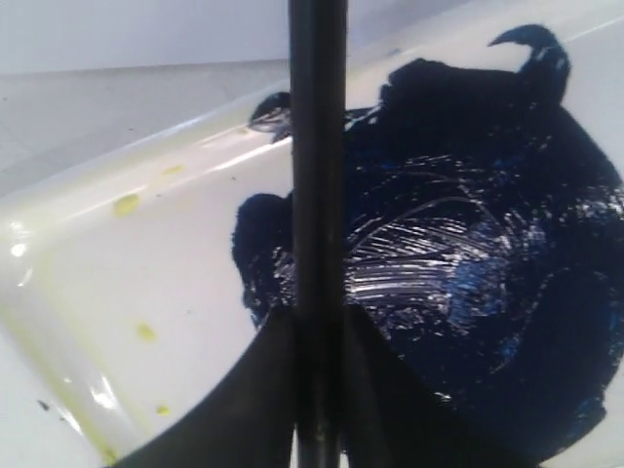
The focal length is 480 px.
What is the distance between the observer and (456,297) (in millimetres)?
157

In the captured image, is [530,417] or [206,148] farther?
[530,417]

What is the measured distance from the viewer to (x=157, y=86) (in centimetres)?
13.7

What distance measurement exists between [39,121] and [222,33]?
61mm

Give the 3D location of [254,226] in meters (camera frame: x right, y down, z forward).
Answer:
(-0.018, 0.005, 0.150)

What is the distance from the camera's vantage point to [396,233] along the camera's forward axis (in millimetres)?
150

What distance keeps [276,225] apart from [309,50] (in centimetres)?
7.3

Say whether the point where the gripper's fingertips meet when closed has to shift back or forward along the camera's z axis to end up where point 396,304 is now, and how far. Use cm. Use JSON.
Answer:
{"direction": "forward", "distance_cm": 3.9}

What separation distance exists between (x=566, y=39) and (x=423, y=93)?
39mm

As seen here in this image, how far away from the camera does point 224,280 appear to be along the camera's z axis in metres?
0.16

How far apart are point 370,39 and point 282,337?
0.08 meters

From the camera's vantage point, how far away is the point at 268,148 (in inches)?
5.55

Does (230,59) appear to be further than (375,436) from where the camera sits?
Yes

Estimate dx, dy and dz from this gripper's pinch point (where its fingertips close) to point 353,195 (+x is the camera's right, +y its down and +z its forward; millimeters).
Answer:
(11, -37, 26)

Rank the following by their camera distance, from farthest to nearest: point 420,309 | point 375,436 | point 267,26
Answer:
point 420,309, point 267,26, point 375,436

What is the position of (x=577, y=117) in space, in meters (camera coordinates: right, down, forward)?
(0.075, -0.027, 0.137)

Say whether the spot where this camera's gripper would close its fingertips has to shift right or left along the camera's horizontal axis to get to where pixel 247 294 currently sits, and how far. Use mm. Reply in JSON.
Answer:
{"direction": "left", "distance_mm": 23}

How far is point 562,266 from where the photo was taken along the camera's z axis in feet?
0.50

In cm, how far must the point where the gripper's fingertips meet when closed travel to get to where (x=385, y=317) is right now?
4.7

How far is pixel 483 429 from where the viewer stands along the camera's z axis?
0.580 ft

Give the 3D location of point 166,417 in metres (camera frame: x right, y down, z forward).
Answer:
(-0.054, 0.076, 0.179)

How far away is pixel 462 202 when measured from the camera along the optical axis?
146mm

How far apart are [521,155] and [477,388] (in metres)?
0.08

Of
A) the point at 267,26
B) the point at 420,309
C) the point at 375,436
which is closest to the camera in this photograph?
the point at 375,436

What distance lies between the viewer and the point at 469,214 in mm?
147

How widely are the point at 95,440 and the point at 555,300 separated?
6.61 inches

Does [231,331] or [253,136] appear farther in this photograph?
[231,331]
